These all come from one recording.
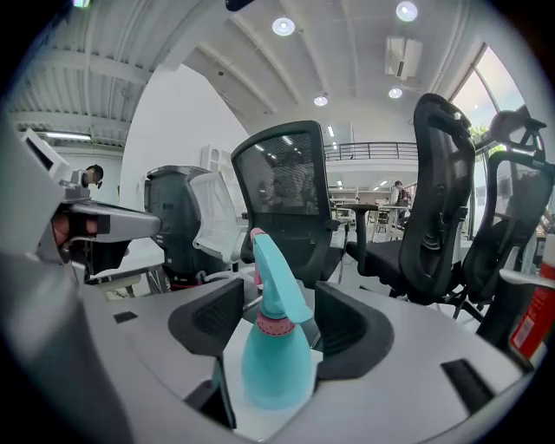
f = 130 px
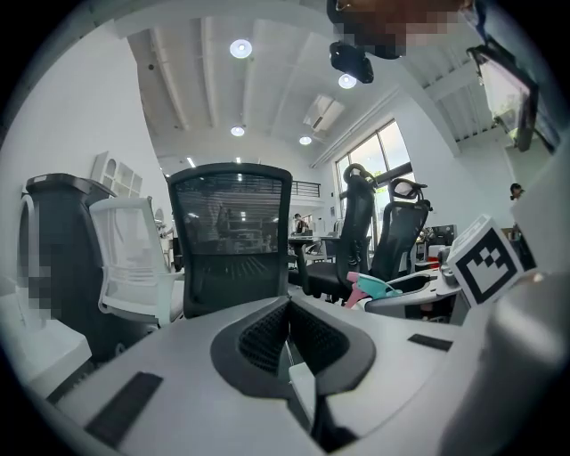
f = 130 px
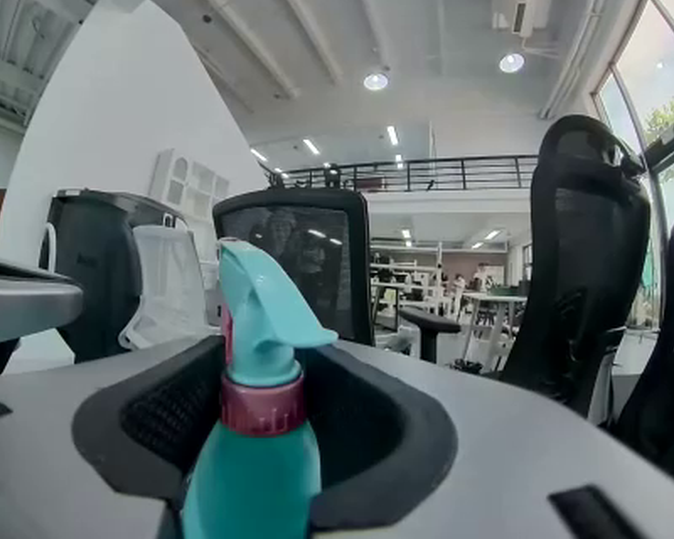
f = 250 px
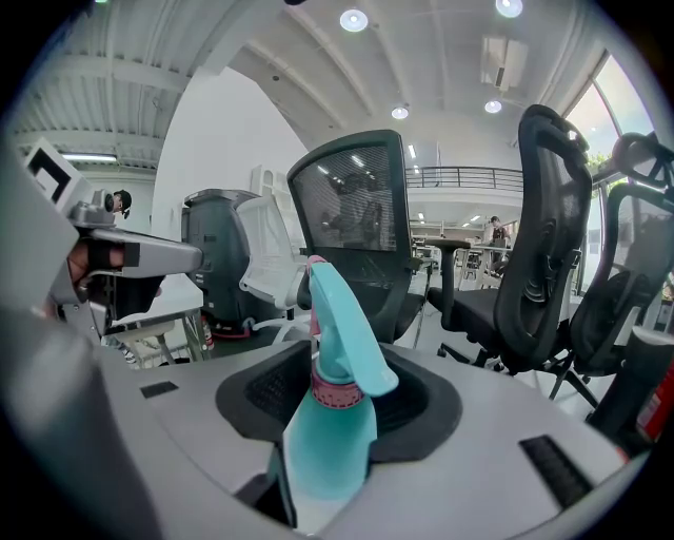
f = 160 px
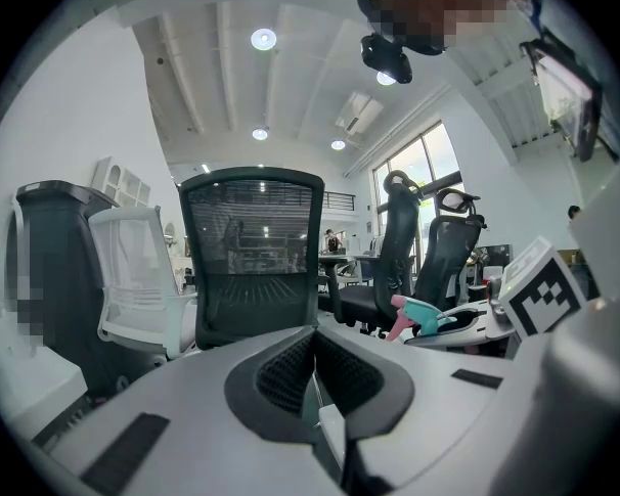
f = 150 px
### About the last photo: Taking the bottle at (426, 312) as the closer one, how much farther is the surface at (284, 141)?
Estimated 15.8 ft.

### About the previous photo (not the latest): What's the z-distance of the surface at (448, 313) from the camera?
About 1.7 ft.

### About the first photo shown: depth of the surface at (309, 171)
Close to 1.4 ft.

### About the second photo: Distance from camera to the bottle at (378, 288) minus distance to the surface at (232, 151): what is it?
Looks like -15.5 ft.

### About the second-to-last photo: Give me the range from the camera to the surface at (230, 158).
Estimated at 5.7 ft.

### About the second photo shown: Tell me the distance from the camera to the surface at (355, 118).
It's roughly 11.0 ft from the lens.

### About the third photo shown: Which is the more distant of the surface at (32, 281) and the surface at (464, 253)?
The surface at (464, 253) sits farther back.

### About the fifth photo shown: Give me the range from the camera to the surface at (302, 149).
Maybe 17.1 ft.

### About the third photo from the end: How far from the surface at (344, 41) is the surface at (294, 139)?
Around 8.7 ft.

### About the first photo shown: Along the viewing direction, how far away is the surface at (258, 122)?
Maybe 18.4 ft.

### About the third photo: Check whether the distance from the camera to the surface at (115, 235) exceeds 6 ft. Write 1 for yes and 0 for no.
0

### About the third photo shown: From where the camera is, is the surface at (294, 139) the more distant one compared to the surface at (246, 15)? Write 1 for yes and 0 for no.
1

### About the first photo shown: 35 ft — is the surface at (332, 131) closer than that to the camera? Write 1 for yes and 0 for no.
1

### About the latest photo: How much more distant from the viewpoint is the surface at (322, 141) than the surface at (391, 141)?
I'd say 4.2 ft.

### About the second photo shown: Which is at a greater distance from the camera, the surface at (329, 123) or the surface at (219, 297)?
The surface at (329, 123) sits farther back.

